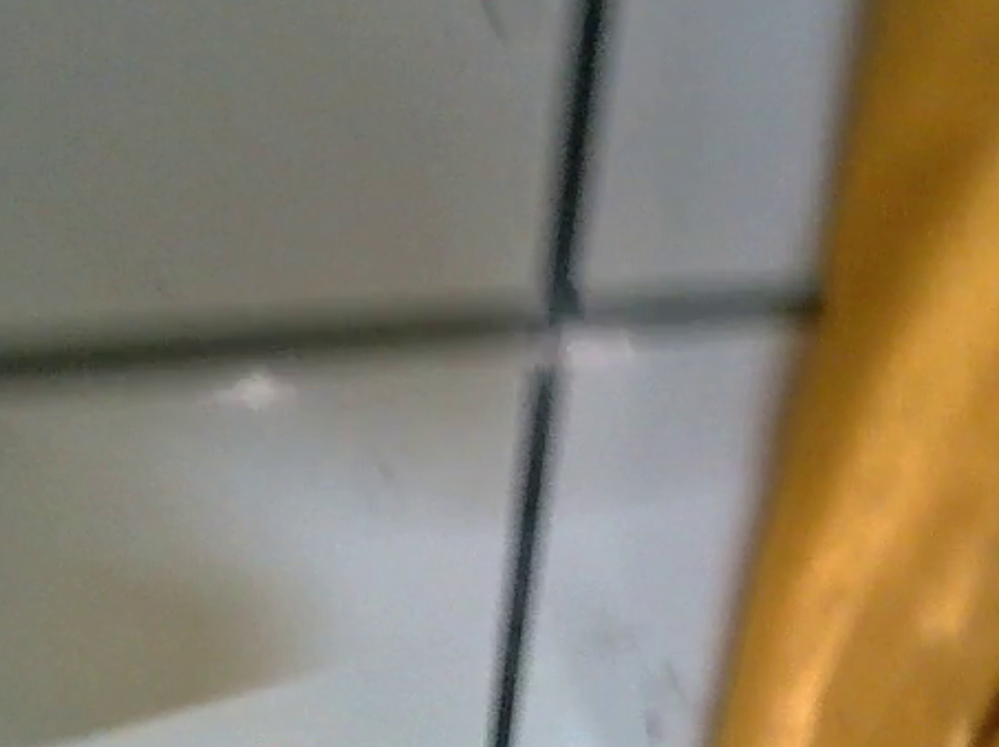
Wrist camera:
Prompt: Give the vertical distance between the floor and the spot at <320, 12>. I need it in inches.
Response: It's 0.0 in up.

